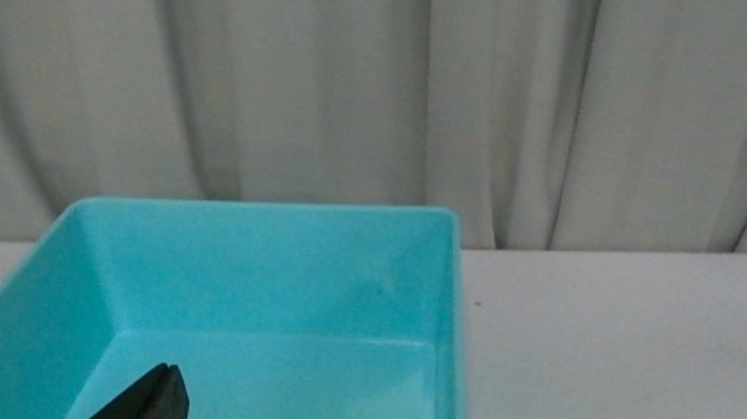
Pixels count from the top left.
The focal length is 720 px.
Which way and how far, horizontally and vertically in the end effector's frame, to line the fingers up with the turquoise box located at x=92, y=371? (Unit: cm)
It's 20.8 cm to the left and 25.0 cm down.
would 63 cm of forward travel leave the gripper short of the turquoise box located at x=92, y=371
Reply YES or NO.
NO.
